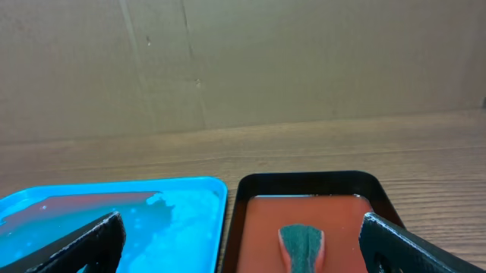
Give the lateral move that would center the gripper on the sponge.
right by 0.065 m

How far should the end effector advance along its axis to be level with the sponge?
0.127 m

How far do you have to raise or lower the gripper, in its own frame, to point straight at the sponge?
down by 0.144 m

